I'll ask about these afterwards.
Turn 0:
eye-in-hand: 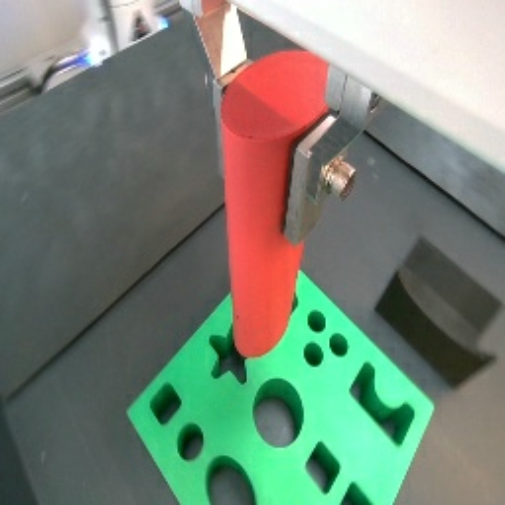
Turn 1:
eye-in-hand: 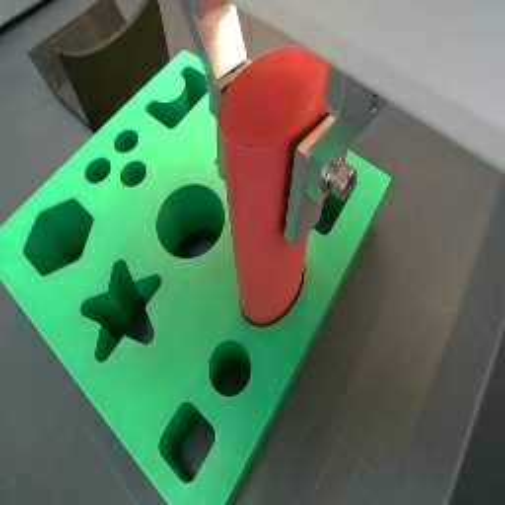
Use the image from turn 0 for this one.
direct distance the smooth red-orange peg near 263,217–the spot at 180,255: 334 millimetres
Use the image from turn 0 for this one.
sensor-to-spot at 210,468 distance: 302 millimetres
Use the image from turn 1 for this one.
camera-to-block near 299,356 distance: 190 millimetres
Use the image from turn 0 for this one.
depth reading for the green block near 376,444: 303 millimetres
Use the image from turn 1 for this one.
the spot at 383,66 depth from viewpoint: 65 millimetres
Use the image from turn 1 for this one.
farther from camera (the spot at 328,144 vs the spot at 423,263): The spot at 423,263
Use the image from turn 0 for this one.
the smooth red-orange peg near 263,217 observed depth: 141 millimetres
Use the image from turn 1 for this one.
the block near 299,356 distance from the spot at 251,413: 39 millimetres
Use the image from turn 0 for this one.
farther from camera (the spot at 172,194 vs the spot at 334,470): The spot at 172,194
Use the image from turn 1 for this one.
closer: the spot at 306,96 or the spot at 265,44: The spot at 306,96
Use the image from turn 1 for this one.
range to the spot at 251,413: 178 millimetres
